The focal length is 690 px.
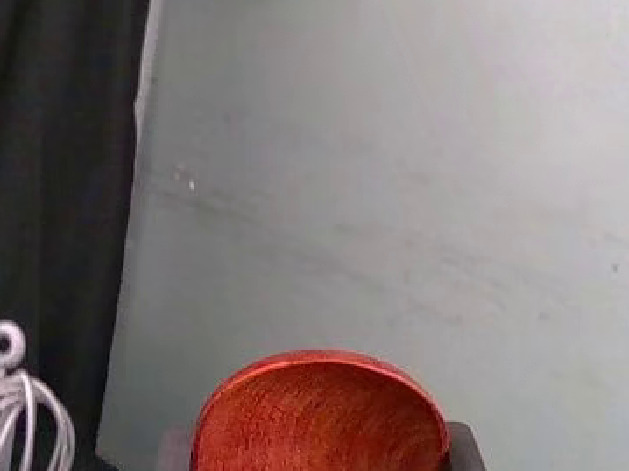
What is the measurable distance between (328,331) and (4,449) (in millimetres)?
552

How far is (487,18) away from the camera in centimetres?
68.5

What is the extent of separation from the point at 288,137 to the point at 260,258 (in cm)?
15.5

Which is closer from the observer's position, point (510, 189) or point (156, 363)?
point (510, 189)

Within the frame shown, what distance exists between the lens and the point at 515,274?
2.339ft

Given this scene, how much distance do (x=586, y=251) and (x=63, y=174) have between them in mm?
627

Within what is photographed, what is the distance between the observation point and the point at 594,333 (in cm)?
68.6

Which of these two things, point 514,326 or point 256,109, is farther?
point 256,109

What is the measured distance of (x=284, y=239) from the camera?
0.836 metres

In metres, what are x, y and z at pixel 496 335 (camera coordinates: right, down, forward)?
(0.187, 0.102, 0.731)

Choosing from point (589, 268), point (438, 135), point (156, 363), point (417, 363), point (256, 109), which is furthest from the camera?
point (156, 363)

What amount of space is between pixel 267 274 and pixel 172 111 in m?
0.249

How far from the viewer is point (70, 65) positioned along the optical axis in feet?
2.730

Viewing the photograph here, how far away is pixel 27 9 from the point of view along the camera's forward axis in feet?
2.569

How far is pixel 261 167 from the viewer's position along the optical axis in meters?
0.837

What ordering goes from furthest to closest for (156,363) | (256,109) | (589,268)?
(156,363), (256,109), (589,268)

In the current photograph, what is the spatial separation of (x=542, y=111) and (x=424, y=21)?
15.2 centimetres

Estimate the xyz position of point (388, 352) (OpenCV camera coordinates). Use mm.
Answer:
(82, 131, 792)

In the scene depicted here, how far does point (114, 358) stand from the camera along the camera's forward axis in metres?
0.997

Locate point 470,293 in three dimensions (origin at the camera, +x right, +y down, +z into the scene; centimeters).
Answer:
(16.2, 6.0, 73.7)

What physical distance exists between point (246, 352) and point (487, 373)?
305mm

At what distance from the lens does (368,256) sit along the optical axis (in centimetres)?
78.6
